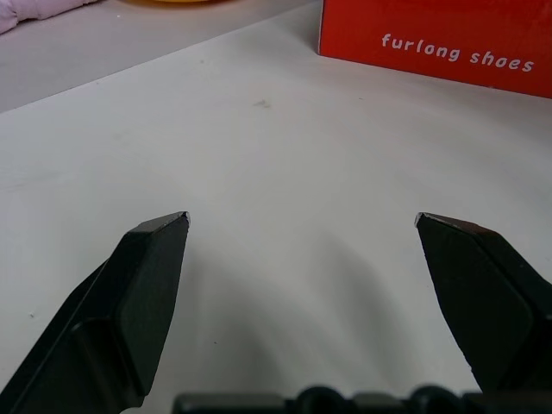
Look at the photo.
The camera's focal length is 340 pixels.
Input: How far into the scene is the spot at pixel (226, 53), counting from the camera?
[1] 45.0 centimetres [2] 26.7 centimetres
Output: [2] 26.7 centimetres
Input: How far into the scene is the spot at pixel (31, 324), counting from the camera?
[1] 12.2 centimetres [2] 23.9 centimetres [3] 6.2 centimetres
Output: [1] 12.2 centimetres
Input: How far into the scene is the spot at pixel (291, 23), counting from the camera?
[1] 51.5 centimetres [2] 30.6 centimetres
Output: [2] 30.6 centimetres
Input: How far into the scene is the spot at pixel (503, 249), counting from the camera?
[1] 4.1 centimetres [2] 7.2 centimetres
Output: [2] 7.2 centimetres
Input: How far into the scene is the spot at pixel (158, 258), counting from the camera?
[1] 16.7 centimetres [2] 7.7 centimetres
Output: [2] 7.7 centimetres
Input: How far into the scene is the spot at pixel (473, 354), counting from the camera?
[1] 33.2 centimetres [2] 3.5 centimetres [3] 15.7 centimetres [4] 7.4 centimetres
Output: [4] 7.4 centimetres
